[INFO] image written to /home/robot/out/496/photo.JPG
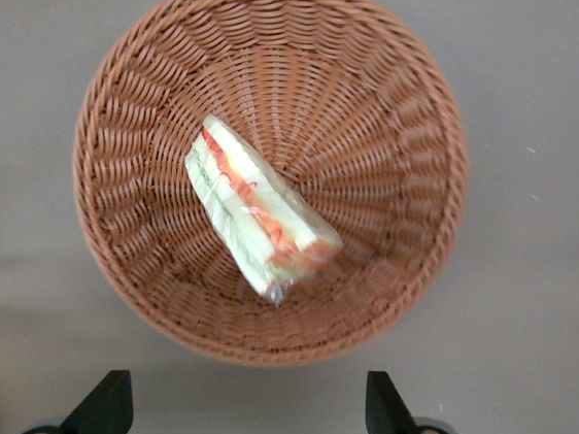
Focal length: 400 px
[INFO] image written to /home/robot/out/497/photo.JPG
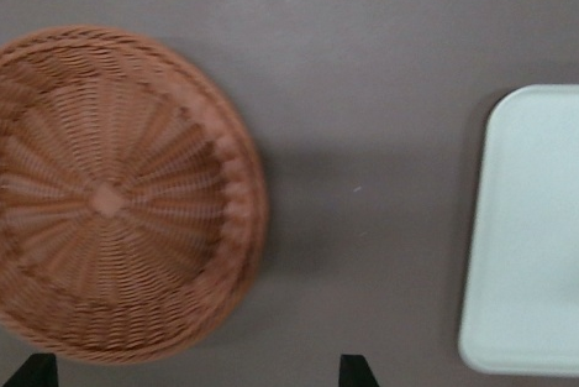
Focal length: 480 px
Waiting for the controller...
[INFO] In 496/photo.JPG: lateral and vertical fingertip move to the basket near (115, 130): left by 4.4 inches / up by 4.6 inches
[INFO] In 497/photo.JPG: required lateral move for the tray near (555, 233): right
